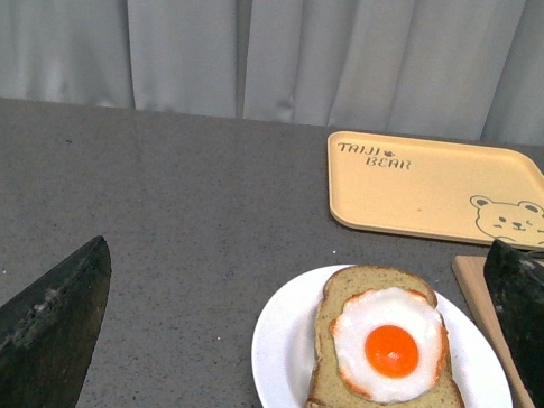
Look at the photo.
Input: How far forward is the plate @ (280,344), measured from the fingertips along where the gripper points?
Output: 0.167 m.
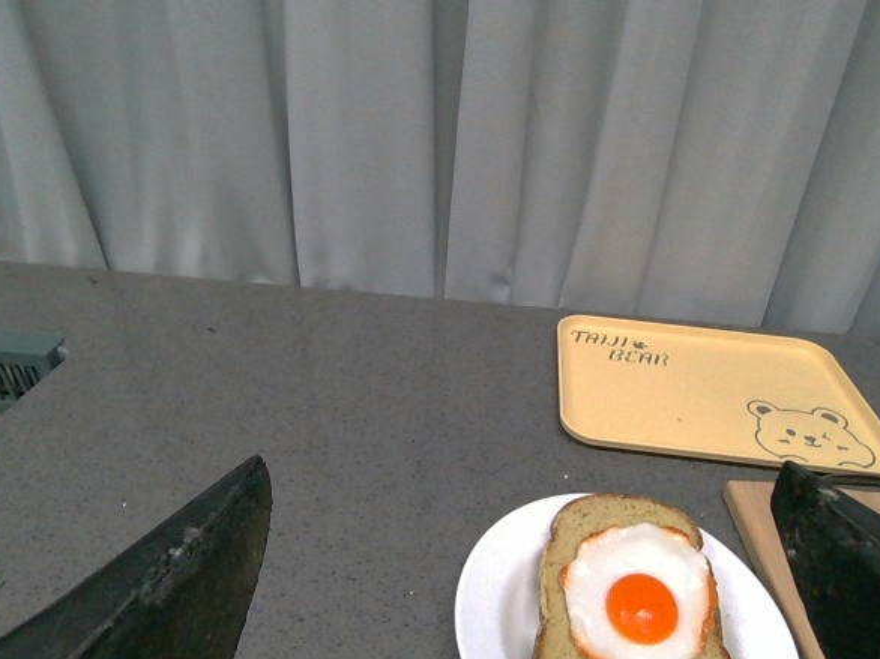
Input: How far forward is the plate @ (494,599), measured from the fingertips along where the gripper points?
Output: 0.169 m.
